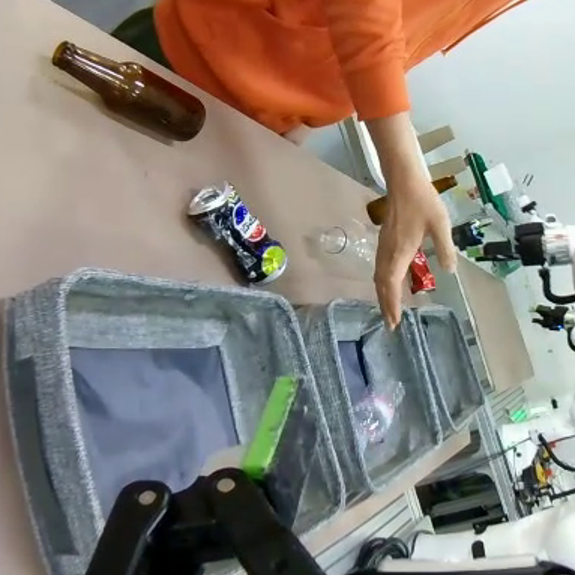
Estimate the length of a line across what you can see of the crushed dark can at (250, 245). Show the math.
Actual size ≈ 13.2 cm
Endpoints: (201, 190), (278, 276)
Apparent size = √((278 − 201)² + (276 − 190)²) = 115 px
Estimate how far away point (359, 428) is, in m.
0.67
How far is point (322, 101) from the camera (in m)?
0.83
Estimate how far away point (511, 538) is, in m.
0.90
